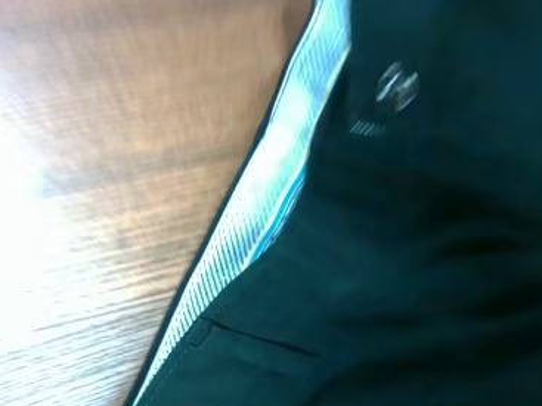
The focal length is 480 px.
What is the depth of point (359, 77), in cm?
19.1
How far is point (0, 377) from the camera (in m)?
0.183
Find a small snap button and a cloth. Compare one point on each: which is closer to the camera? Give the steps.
Small snap button: at (396, 89), depth ~ 19.4 cm
Cloth: at (525, 275), depth ~ 22.3 cm
Depths: 19.4 < 22.3
Answer: small snap button
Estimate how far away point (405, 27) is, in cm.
19.5
